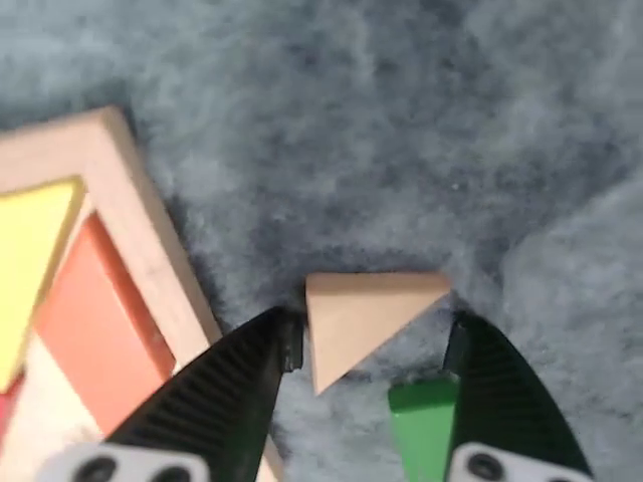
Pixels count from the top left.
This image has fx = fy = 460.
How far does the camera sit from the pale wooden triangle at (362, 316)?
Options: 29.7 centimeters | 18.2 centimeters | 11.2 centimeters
11.2 centimeters
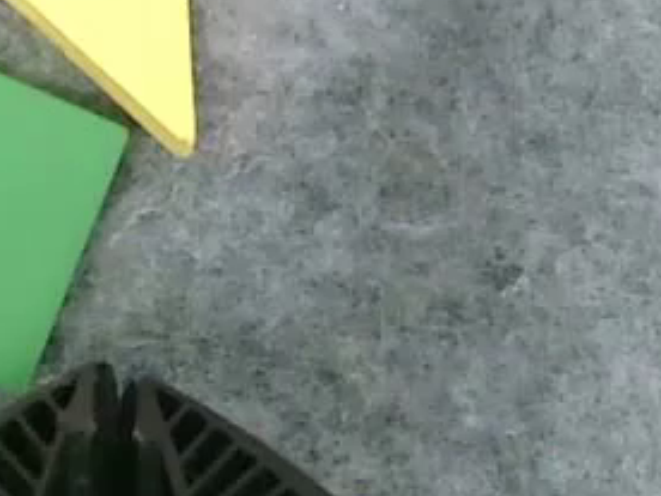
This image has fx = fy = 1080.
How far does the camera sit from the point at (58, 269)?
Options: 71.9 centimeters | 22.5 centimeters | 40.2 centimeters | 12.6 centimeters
12.6 centimeters
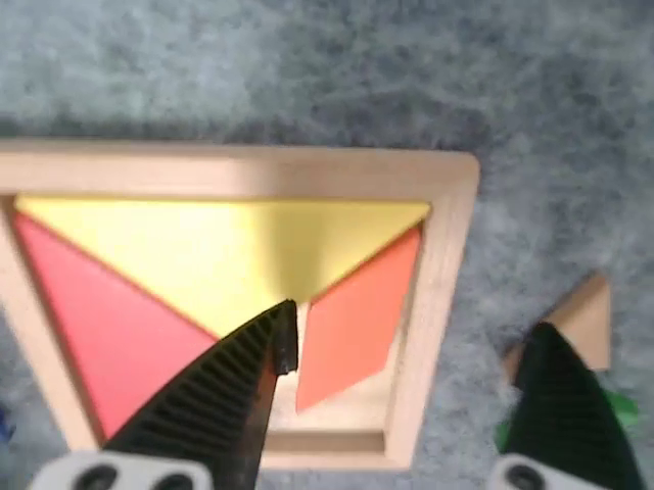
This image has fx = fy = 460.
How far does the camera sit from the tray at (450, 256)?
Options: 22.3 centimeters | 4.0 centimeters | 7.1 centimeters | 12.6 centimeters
12.6 centimeters
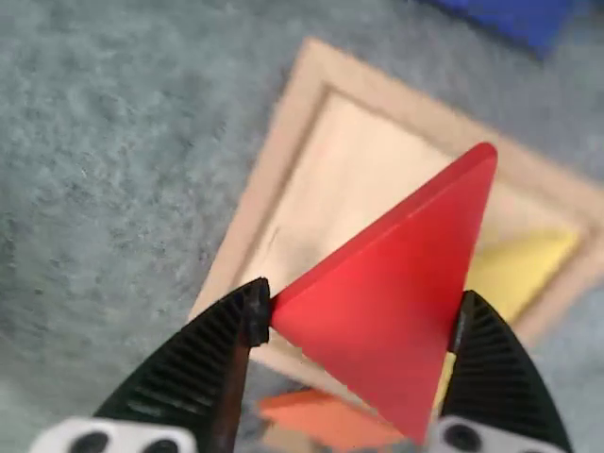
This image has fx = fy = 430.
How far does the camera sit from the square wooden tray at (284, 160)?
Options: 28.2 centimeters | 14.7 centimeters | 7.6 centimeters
14.7 centimeters
